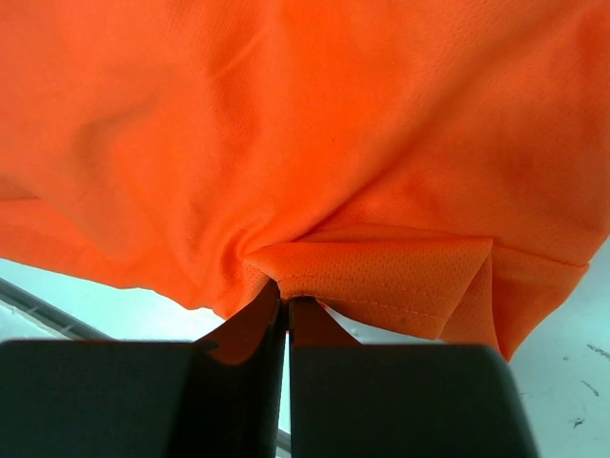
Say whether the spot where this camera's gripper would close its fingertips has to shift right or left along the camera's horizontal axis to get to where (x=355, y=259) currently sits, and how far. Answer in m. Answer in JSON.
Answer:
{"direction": "right", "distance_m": 0.023}

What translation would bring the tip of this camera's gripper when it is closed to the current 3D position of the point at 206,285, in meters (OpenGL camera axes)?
(-0.045, -0.010, -0.043)

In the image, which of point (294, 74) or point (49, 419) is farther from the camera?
point (294, 74)

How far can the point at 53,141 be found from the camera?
19.1 cm

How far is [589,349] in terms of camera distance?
13.9 cm

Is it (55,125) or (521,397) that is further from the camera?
(55,125)

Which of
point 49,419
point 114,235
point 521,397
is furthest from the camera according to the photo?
point 114,235

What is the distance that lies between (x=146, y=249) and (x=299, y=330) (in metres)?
0.16

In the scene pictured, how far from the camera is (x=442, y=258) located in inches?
4.76

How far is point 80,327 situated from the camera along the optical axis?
334 mm

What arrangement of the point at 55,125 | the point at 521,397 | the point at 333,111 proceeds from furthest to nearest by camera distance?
the point at 55,125 → the point at 521,397 → the point at 333,111

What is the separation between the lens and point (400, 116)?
0.12 m

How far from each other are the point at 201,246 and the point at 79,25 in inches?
4.45

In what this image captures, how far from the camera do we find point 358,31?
0.12m

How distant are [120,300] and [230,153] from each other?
18.0 cm

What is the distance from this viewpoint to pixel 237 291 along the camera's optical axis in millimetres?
184

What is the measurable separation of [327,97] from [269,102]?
0.080 feet

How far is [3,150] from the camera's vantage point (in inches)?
8.26

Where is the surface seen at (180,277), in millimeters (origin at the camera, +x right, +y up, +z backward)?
(-68, -23, -205)

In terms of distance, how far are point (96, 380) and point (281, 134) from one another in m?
0.13

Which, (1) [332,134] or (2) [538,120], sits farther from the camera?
(1) [332,134]

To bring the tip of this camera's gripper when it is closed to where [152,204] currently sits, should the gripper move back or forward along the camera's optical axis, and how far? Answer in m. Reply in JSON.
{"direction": "forward", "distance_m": 0.045}

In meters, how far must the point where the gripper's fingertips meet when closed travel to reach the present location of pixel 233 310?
0.05

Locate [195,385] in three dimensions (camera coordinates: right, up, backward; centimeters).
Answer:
(-1.0, -1.4, -3.5)

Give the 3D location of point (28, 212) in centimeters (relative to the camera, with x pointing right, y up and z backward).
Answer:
(-18.1, 1.5, -24.1)

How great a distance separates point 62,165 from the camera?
0.639ft

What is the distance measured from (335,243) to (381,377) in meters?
0.10
